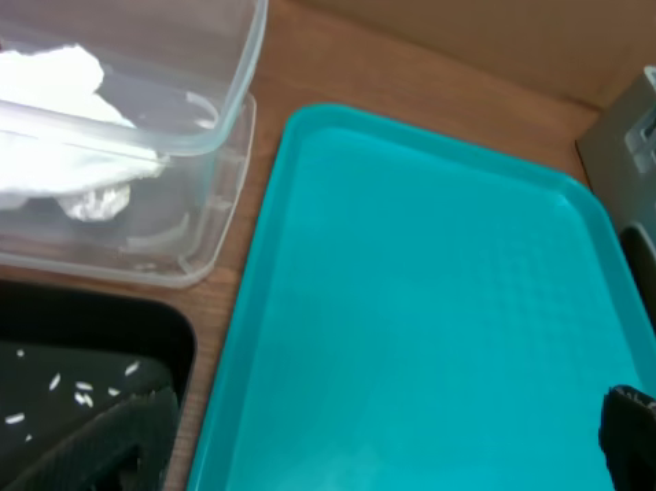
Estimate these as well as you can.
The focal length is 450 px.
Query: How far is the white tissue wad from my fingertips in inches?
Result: 9.6
